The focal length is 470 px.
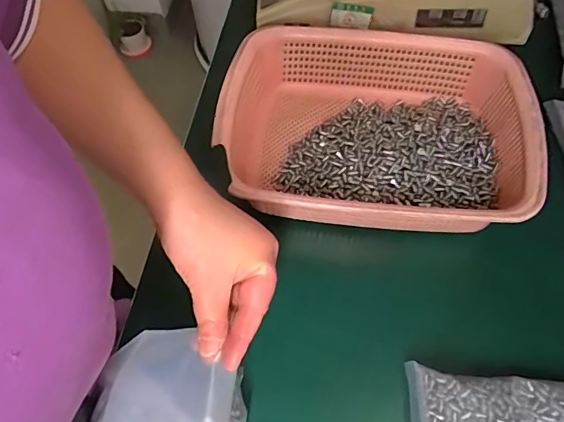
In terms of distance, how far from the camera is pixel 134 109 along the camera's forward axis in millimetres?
302

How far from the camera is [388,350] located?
465 mm

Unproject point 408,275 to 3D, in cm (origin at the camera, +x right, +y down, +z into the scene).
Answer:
(12.7, 6.4, 47.4)

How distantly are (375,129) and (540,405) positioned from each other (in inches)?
11.24

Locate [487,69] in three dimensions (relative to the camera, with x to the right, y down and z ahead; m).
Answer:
(0.216, -0.149, 0.497)

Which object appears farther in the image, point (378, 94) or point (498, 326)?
point (378, 94)

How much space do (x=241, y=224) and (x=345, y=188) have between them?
0.170 meters

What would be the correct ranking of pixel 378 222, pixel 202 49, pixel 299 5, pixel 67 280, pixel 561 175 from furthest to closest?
pixel 202 49
pixel 299 5
pixel 561 175
pixel 378 222
pixel 67 280

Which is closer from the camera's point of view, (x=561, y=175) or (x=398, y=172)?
(x=398, y=172)

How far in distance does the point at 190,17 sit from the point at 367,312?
1.494 metres

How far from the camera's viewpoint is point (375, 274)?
478mm

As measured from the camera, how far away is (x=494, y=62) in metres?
0.490

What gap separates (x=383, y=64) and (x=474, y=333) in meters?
0.297

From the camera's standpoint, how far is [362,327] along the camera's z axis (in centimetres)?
47.5

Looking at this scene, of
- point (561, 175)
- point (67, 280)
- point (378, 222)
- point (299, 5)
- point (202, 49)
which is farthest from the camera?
point (202, 49)

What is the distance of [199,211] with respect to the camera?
29.9 cm

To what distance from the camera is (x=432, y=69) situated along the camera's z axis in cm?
51.3

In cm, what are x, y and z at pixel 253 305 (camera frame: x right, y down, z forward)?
(-1.9, 6.2, 31.2)

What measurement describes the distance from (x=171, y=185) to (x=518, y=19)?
443 millimetres

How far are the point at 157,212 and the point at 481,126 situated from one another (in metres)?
0.366

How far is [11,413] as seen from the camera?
0.151 metres

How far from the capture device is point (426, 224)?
1.403ft

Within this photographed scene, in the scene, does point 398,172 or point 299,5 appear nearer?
point 398,172
